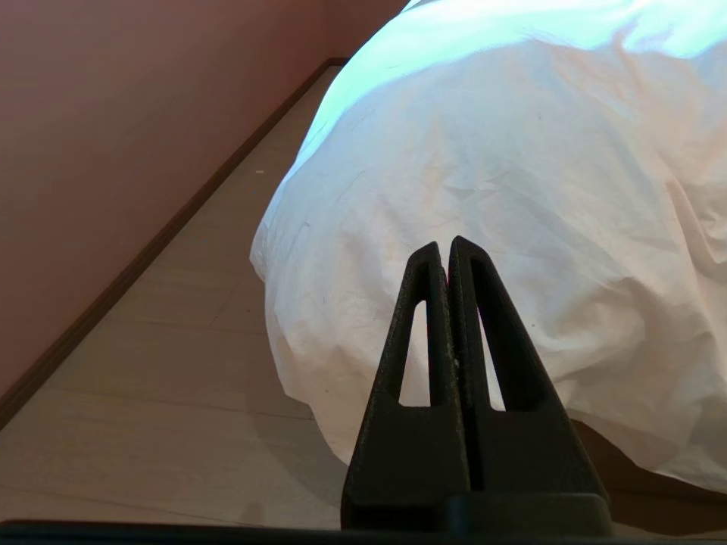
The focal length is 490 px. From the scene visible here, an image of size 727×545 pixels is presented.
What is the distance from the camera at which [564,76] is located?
42.4 centimetres

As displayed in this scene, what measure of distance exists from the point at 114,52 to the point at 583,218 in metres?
1.09

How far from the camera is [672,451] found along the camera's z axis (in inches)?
15.79

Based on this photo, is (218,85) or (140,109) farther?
(218,85)

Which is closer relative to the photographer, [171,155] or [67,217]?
[67,217]

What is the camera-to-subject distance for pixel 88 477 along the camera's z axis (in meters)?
0.81

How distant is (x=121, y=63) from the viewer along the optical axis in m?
1.12

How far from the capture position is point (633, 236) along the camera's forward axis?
1.120 ft

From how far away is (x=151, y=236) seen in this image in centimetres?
126.3

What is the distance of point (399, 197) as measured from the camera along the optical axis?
1.373 ft

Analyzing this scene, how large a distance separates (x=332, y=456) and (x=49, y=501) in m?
0.43

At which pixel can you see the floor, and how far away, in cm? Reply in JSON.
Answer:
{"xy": [166, 378], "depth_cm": 94.7}

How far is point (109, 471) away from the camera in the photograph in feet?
2.67

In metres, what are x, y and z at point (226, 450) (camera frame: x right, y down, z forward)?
(-0.220, 0.292, 0.819)

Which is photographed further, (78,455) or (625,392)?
(78,455)

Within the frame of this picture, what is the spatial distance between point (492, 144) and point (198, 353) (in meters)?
0.77

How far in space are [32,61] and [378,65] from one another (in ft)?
2.35

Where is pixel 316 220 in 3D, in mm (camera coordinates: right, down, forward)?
(-40, -46, 447)
